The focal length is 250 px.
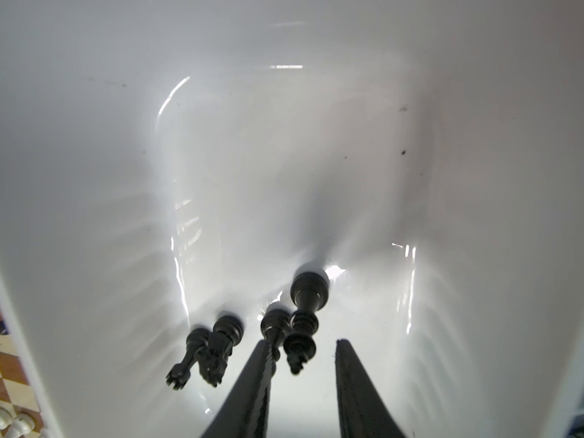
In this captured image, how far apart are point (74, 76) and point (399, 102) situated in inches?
4.59

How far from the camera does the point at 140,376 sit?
138mm

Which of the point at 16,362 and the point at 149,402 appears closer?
the point at 149,402

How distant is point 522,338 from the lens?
0.065 m

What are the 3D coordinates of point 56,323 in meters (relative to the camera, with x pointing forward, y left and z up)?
(0.096, 0.087, -0.036)

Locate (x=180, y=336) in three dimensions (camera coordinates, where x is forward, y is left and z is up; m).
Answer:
(0.166, 0.072, -0.072)

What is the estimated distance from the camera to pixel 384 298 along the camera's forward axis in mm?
127

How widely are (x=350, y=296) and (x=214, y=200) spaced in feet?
0.283

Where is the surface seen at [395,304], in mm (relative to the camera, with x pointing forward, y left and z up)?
(127, -54, -42)

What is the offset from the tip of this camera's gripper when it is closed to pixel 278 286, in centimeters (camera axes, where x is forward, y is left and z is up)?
(4.3, 1.1, 1.3)

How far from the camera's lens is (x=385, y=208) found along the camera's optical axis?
0.113 meters

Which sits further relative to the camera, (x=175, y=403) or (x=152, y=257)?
(x=175, y=403)

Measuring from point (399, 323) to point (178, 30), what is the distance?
0.165 meters

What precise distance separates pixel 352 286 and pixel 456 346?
49 millimetres

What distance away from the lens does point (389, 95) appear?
0.097 m

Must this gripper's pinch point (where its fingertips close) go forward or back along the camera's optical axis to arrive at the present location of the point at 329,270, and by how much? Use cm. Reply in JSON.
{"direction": "forward", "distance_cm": 3.4}

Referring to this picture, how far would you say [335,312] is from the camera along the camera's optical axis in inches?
5.38

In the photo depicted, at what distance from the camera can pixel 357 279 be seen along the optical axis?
5.02 inches

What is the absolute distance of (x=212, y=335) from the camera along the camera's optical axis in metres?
0.142

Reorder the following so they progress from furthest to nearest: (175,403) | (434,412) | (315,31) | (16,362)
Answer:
(16,362) → (175,403) → (434,412) → (315,31)

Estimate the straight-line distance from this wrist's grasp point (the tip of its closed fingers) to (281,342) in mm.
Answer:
44

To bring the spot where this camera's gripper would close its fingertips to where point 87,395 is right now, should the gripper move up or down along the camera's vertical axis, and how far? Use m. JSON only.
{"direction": "down", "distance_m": 0.022}

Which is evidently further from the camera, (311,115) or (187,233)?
(187,233)

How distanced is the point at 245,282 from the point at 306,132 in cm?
8.4

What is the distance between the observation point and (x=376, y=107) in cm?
10.0

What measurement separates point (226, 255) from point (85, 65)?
9.3cm

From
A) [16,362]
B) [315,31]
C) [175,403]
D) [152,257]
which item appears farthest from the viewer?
[16,362]
